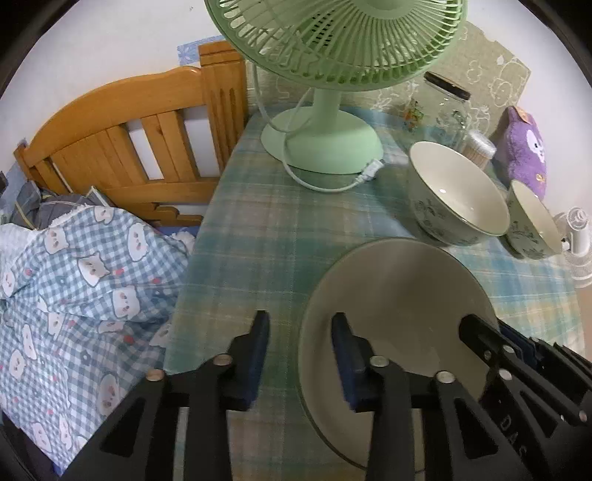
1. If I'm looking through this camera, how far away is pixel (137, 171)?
~44.6 cm
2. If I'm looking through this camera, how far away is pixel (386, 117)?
~34.1 cm
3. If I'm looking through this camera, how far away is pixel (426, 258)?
~12.2 cm
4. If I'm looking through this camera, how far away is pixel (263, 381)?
~13.9 cm
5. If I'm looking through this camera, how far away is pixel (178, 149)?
~40.0 cm
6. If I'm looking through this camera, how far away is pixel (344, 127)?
~27.7 cm
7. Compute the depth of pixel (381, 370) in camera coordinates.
~6.8 cm
